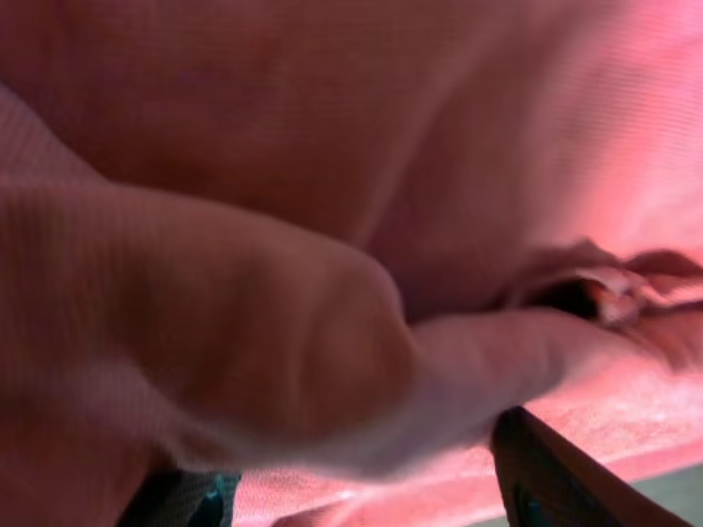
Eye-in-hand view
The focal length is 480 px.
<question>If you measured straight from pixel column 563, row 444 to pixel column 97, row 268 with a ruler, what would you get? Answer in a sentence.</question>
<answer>I get 75 millimeters.</answer>
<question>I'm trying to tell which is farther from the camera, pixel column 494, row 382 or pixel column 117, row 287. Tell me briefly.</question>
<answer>Pixel column 494, row 382, by depth.</answer>
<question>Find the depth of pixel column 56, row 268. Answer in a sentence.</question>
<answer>It's about 66 millimeters away.</answer>
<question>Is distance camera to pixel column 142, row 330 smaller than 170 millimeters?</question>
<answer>yes</answer>
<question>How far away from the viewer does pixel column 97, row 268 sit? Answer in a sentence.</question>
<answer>Its depth is about 68 millimeters.</answer>
